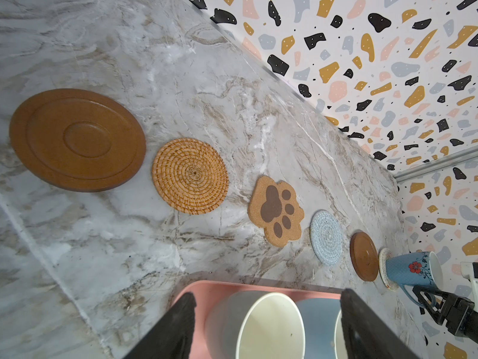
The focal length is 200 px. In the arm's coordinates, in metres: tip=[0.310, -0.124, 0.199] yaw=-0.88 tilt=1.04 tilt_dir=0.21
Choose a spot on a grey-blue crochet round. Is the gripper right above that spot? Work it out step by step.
Grey-blue crochet round: at (325, 227)
Spot straight below the gripper: (163, 293)
Gap right in the picture ≈ 0.299 m
Gap up in the picture ≈ 0.108 m
Picture right, in the arm's axes = (cos(yaw), sin(yaw)) = (cos(-0.88), sin(-0.88)) = (0.637, -0.771)
Picture up, in the arm's axes = (-sin(yaw), cos(yaw)) = (0.771, 0.637)
Move = gap right · picture right + gap up · picture up = 0.299 · (0.637, -0.771) + 0.108 · (0.771, 0.637) = (0.274, -0.162) m
Goal = tip + move = (0.310, -0.124) + (0.274, -0.162) = (0.584, -0.286) m
Length of the move = √(0.274² + (-0.162)²) = 0.318 m
Lined up (within 0.02 m)? 0.318 ≥ 0.02, so no
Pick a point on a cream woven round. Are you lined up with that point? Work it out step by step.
Cream woven round: at (190, 175)
Spot straight below the gripper: (163, 293)
Gap right in the picture ≈ 0.007 m
Gap up in the picture ≈ 0.139 m
Picture right, in the arm's axes = (cos(yaw), sin(yaw)) = (cos(-0.88), sin(-0.88)) = (0.637, -0.771)
Picture up, in the arm's axes = (-sin(yaw), cos(yaw)) = (0.771, 0.637)
Move = gap right · picture right + gap up · picture up = 0.007 · (0.637, -0.771) + 0.139 · (0.771, 0.637) = (0.112, 0.083) m
Goal = tip + move = (0.310, -0.124) + (0.112, 0.083) = (0.422, -0.041) m
Length of the move = √(0.112² + 0.083²) = 0.139 m
Lined up (within 0.02 m)? 0.139 ≥ 0.02, so no
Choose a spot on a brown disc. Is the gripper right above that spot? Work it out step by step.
Brown disc: at (76, 136)
Spot straight below the gripper: (163, 293)
Gap right in the picture ≈ -0.115 m
Gap up in the picture ≈ 0.145 m
Picture right, in the arm's axes = (cos(yaw), sin(yaw)) = (cos(-0.88), sin(-0.88)) = (0.637, -0.771)
Picture up, in the arm's axes = (-sin(yaw), cos(yaw)) = (0.771, 0.637)
Move = gap right · picture right + gap up · picture up = -0.115 · (0.637, -0.771) + 0.145 · (0.771, 0.637) = (0.039, 0.181) m
Goal = tip + move = (0.310, -0.124) + (0.039, 0.181) = (0.349, 0.057) m
Length of the move = √(0.039² + 0.181²) = 0.185 m
Lined up (within 0.02 m)? 0.185 ≥ 0.02, so no
